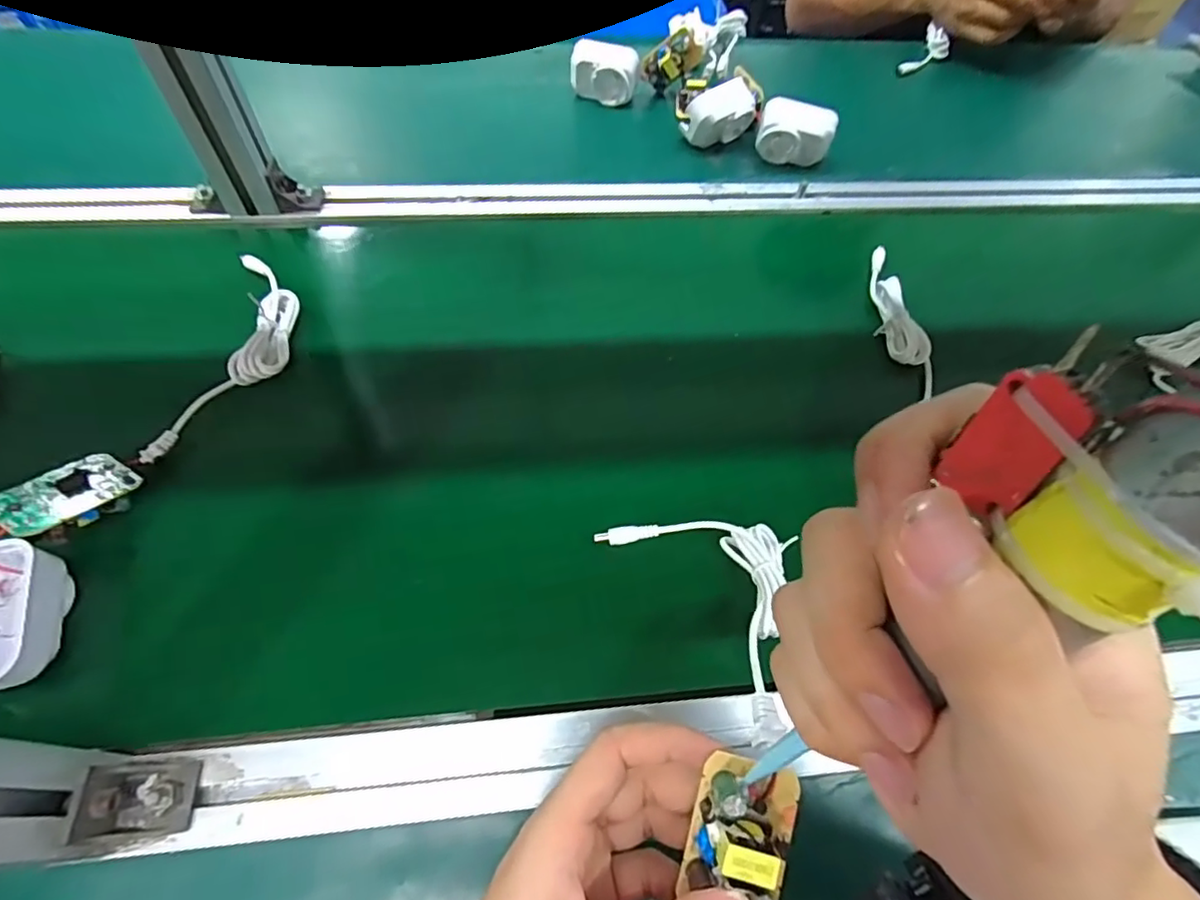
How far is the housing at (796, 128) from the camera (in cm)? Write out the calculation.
Edges: (758, 121), (833, 140)
Real size ≈ 7.5 cm
Apparent size = √((833 - 758)² + (140 - 121)²) = 77 px
Focal length ≈ 580 px
Distance from the camera = focal length · real size / apparent size = 580 · 7.5 / 77 = 56.5 cm
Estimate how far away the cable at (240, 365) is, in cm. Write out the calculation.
Edges: (251, 254), (139, 466)
Real size ≈ 16.6 cm
Apparent size = √((251 - 139)² + (466 - 254)²) = 240 px
Distance from the camera = focal length · real size / apparent size = 580 · 16.6 / 240 = 40.1 cm
